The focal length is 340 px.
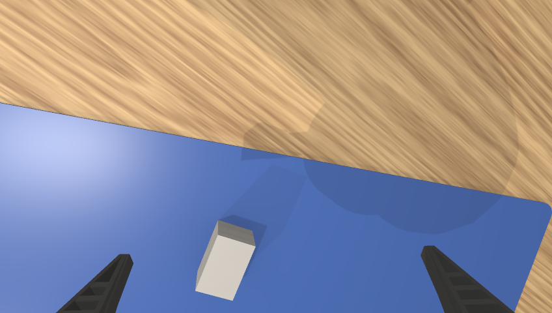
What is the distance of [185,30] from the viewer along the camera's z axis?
0.731ft

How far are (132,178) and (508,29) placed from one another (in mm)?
299

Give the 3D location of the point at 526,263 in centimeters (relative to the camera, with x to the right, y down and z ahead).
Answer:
(22.8, 9.7, 30.8)

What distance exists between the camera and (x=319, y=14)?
234mm

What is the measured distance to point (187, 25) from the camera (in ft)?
0.729

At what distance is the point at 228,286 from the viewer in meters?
0.238

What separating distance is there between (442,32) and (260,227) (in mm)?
199

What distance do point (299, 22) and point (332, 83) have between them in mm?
48

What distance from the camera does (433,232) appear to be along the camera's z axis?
285 millimetres

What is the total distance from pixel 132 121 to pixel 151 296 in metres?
0.132

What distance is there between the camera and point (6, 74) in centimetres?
21.2

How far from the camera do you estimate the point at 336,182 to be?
261mm

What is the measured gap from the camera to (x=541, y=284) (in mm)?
319

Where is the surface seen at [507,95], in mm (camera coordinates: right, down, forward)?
(184, -49, 271)

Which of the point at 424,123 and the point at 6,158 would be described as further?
the point at 424,123

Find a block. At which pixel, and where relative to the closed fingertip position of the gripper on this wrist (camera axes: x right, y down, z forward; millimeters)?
(225,261), offset (-35, 39, 119)

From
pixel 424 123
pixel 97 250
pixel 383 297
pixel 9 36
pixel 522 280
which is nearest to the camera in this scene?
pixel 9 36

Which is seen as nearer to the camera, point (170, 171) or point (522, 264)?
point (170, 171)
